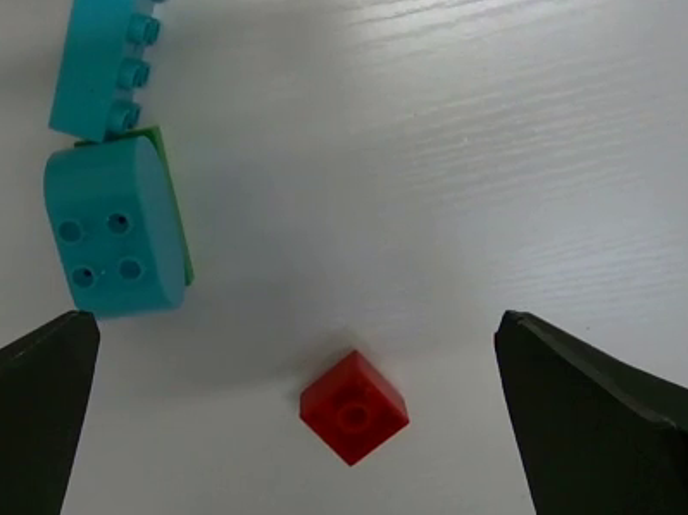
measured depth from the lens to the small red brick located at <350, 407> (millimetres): 272
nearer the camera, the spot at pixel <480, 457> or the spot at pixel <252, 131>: spot at pixel <252, 131>
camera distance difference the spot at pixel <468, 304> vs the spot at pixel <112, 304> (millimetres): 57
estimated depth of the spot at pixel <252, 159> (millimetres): 259
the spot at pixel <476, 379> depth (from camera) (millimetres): 294
